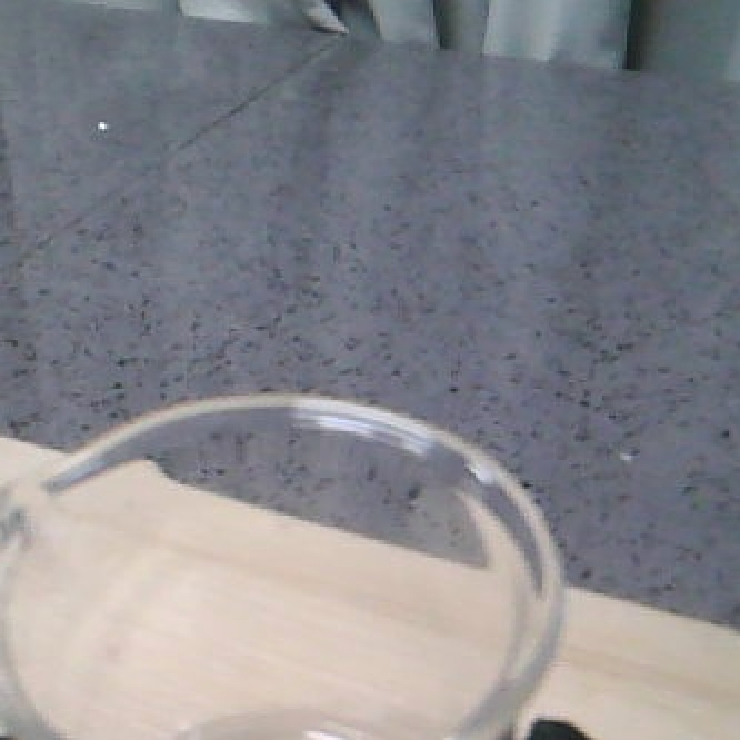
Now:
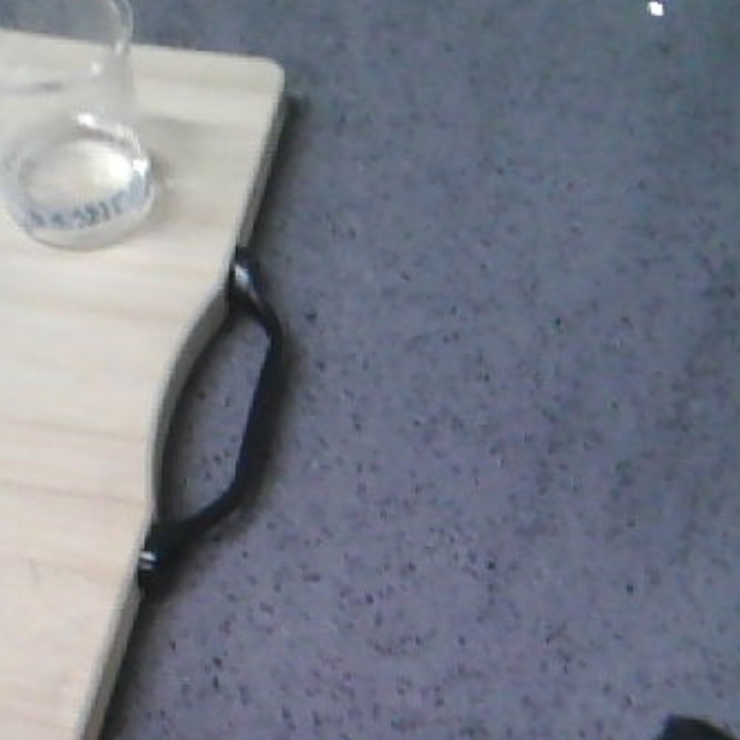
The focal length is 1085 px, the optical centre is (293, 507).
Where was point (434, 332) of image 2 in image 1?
out of view
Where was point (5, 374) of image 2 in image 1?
out of view
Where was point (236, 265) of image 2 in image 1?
out of view
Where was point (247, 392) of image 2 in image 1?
out of view
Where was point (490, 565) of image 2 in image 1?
out of view
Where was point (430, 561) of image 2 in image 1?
out of view
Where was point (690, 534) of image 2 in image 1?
out of view
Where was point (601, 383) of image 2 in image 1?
out of view
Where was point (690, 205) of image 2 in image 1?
out of view
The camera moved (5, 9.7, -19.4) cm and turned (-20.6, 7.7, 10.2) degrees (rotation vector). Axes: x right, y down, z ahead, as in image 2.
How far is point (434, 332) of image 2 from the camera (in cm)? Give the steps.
Match in image 1: out of view, so can't triangulate
Estimated depth ~ 32.3 cm
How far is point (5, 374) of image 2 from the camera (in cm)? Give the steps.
Match in image 1: out of view, so can't triangulate
Estimated depth ~ 29.5 cm
